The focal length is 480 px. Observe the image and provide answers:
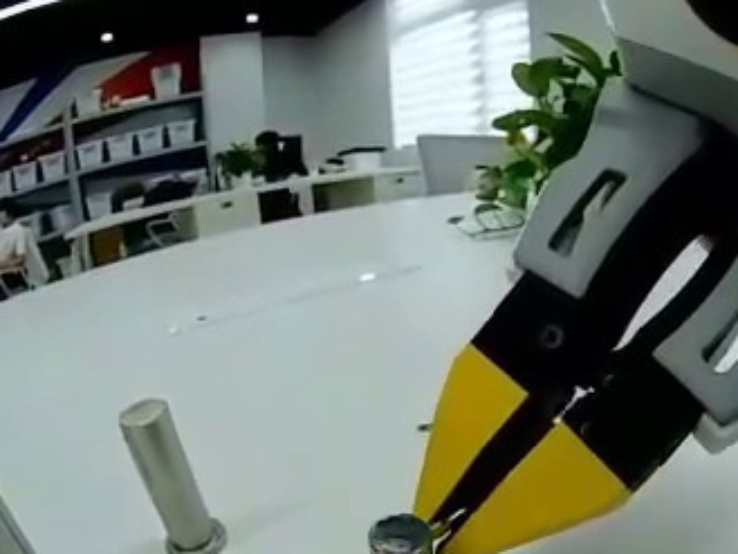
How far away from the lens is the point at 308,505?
183mm

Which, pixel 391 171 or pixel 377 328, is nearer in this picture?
pixel 377 328

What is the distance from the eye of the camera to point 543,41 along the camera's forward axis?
2.706 m

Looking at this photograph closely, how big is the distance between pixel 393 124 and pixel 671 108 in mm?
4665

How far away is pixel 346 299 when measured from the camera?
458 millimetres

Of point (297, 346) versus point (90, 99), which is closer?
point (297, 346)

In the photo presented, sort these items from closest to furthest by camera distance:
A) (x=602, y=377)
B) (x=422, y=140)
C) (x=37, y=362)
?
(x=602, y=377) → (x=37, y=362) → (x=422, y=140)

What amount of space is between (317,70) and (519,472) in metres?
6.300

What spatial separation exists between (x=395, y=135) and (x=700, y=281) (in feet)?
15.274

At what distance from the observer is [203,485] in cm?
20.1

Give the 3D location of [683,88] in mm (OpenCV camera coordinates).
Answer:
(69, -48, 86)

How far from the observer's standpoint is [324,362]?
32.2cm

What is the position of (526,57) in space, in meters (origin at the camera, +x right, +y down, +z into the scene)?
(1.036, -1.584, 2.947)

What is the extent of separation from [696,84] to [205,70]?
584.8 centimetres

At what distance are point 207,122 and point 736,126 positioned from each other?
560.1cm

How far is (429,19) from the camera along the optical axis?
12.374 ft

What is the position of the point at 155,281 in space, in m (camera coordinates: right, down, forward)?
(-0.313, -0.005, 0.654)

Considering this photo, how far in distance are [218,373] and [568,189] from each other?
11.00 inches

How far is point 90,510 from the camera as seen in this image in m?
0.185

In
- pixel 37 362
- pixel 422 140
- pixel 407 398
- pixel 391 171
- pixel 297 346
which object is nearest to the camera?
pixel 407 398

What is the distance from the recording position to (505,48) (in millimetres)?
3088

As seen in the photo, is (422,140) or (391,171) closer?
(422,140)

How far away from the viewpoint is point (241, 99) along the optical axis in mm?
5225
